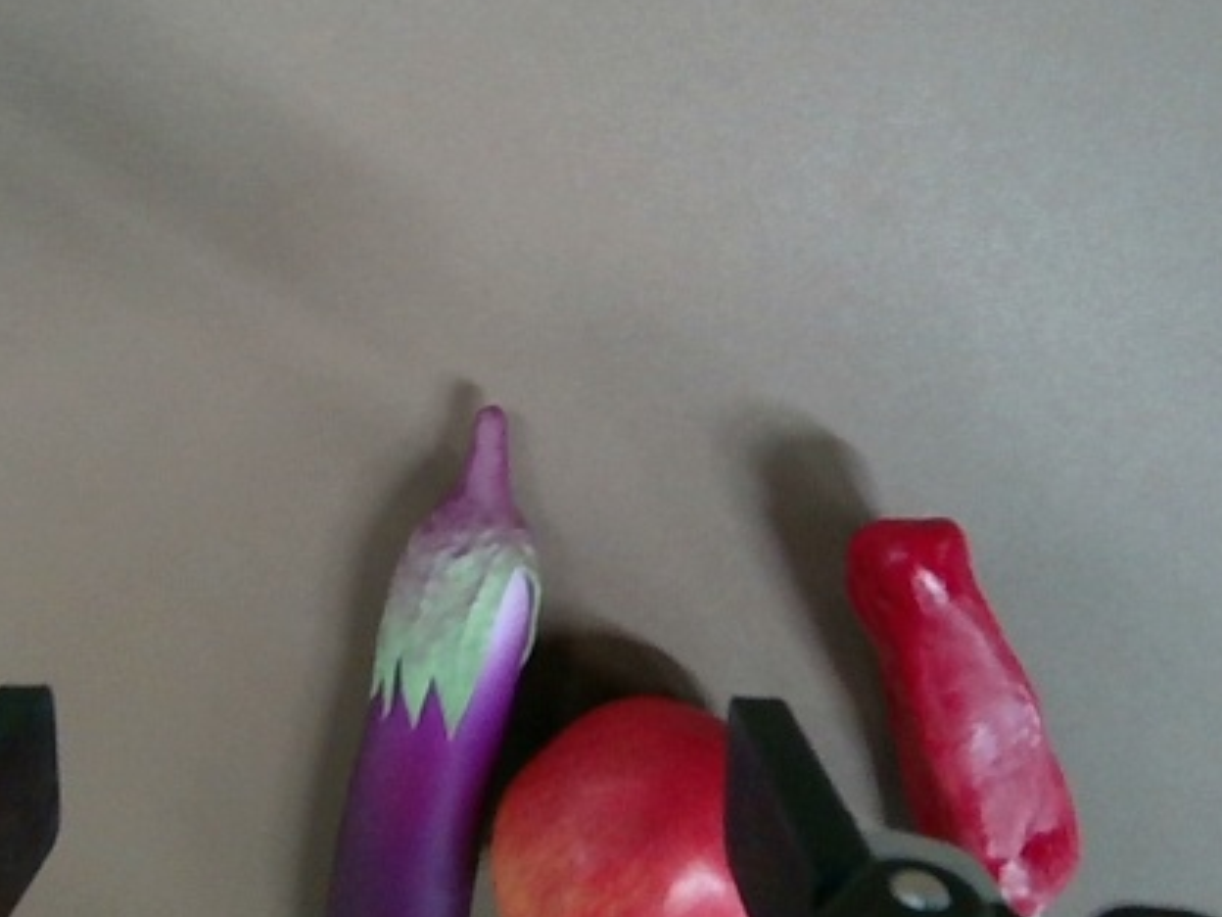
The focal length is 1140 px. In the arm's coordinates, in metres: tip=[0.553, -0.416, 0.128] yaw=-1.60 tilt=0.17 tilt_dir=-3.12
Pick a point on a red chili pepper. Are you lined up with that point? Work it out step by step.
Red chili pepper: pixel (988, 789)
Where the gripper would land: (418, 442)
Offset right in the image ≈ 0.136 m
Offset up in the image ≈ -0.079 m
Image right, in the arm's axes = (cos(yaw), sin(yaw)) = (cos(-1.60), sin(-1.60)) = (-0.029, -1.000)
Image up, in the arm's axes = (-sin(yaw), cos(yaw)) = (1.000, -0.029)
Move = offset right · image right + offset up · image up = 0.136 · (-0.029, -1.000) + (-0.079) · (1.000, -0.029) = (-0.083, -0.134) m
Goal = tip + move = (0.553, -0.416) + (-0.083, -0.134) = (0.470, -0.550) m
Distance to move = √((-0.083)² + (-0.134)²) = 0.158 m
Lined up (within 0.02 m)? 0.158 ≥ 0.02, so no
